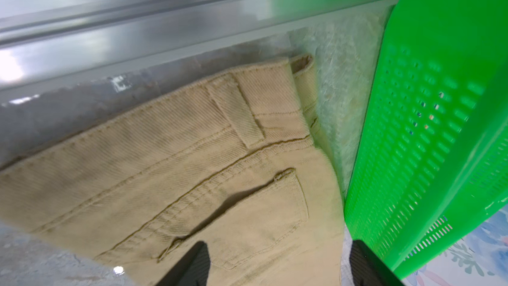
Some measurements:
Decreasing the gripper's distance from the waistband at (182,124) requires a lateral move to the left.
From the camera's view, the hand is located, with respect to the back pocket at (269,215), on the right.
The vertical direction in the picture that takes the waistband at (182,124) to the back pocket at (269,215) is down.
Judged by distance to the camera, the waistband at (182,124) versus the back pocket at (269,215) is closer.
